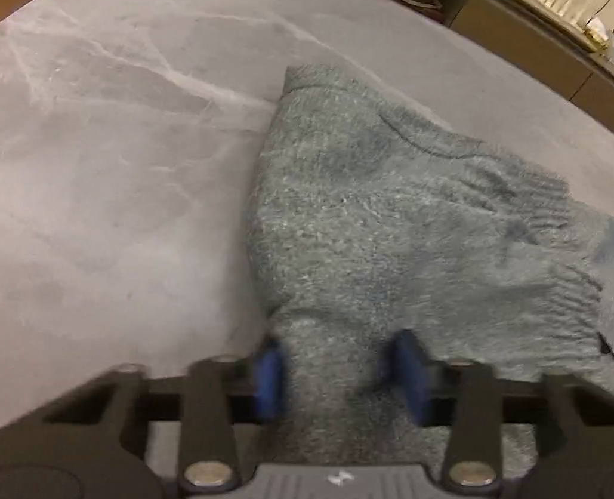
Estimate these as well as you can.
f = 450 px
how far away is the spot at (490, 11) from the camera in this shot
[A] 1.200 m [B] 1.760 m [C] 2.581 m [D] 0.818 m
[A] 1.200 m
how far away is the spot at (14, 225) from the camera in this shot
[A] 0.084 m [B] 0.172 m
[B] 0.172 m
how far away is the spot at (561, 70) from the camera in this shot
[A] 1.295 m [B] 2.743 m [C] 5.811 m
[A] 1.295 m
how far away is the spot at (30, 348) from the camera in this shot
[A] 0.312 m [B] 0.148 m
[B] 0.148 m
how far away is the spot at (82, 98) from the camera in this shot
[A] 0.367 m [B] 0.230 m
[B] 0.230 m
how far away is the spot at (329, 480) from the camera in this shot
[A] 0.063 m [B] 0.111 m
[A] 0.063 m
